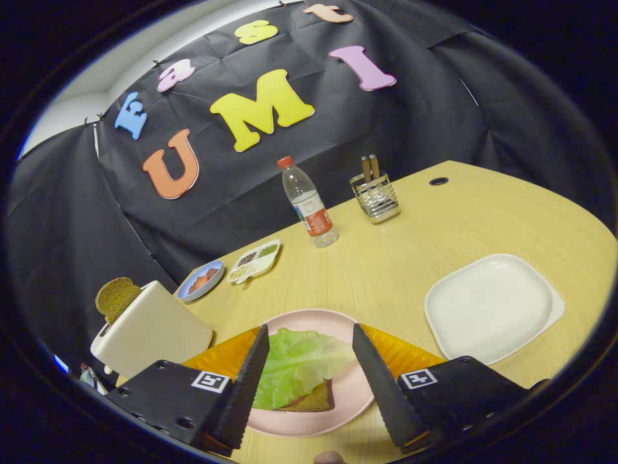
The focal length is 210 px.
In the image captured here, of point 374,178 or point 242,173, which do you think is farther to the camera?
point 242,173

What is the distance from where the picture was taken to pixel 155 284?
25.5cm

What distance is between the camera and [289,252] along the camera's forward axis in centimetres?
54.0

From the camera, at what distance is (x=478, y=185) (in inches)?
13.93

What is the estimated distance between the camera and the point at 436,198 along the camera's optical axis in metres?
0.41

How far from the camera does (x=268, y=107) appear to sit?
659 millimetres

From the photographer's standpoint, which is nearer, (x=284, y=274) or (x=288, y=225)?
(x=284, y=274)

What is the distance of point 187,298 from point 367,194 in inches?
23.29

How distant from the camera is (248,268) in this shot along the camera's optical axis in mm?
526

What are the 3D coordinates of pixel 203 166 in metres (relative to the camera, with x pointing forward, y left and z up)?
(0.748, 0.445, 0.315)

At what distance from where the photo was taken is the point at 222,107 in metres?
0.65

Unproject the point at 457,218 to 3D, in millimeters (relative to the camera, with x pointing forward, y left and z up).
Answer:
(303, -266, 29)

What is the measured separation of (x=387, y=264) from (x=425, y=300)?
0.12 metres

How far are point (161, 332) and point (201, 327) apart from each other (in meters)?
0.09

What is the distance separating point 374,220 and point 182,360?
1.579ft

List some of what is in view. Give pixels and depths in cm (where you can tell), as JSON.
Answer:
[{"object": "leafy greens", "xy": [296, 363], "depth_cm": 16.8}, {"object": "bread", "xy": [313, 401]}, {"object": "toaster", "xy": [152, 332]}]

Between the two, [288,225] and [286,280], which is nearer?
[286,280]

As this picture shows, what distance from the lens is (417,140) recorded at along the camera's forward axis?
667 millimetres
